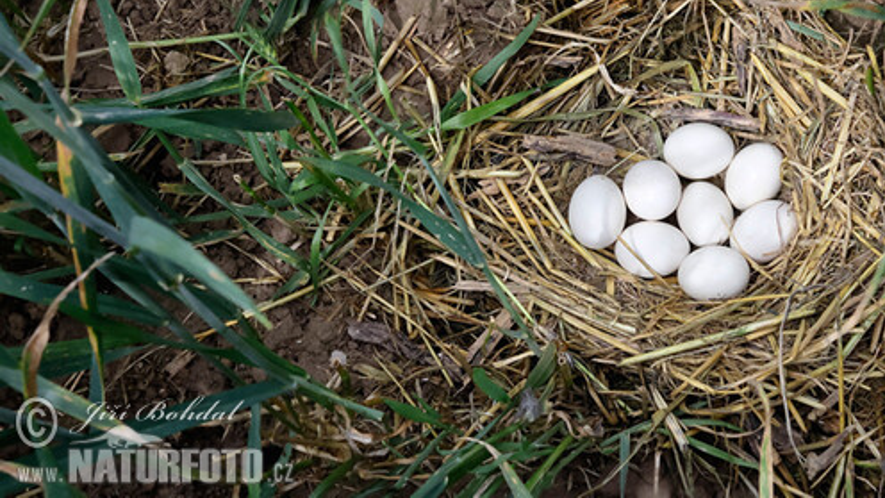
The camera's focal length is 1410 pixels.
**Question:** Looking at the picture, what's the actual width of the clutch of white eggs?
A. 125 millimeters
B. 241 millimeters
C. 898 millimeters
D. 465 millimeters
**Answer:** A. 125 millimeters

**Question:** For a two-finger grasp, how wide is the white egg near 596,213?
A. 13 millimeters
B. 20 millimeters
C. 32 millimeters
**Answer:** C. 32 millimeters

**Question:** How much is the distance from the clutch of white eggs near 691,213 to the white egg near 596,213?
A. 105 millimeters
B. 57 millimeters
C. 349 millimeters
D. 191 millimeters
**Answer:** B. 57 millimeters

